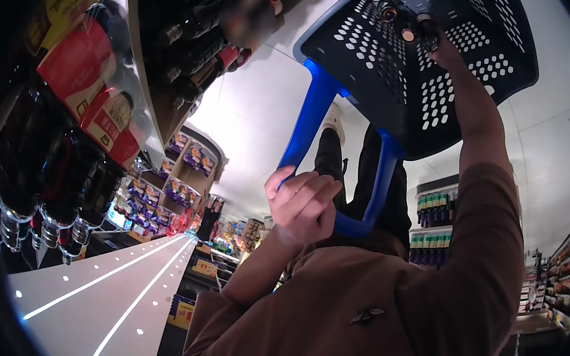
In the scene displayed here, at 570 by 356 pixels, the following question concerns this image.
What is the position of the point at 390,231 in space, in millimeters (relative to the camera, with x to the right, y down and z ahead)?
(262, 134, 446)

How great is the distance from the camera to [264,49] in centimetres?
101.3

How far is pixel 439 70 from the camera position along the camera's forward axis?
419mm

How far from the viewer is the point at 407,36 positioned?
0.381 metres

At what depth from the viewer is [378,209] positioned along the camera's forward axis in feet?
1.184

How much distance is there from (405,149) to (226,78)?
4.600 feet

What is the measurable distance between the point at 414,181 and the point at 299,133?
6.292 feet

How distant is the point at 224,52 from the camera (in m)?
0.448

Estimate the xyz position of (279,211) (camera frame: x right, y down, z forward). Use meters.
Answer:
(-0.007, 0.044, 0.264)

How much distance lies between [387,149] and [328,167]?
1.466ft

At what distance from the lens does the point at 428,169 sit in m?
1.404

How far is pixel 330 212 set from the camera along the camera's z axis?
27.8 cm

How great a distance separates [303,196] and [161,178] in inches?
109.91

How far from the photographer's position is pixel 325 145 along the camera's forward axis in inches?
39.97

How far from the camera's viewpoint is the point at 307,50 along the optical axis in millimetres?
298

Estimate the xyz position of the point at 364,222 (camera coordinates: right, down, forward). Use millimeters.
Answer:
(146, 84, 351)
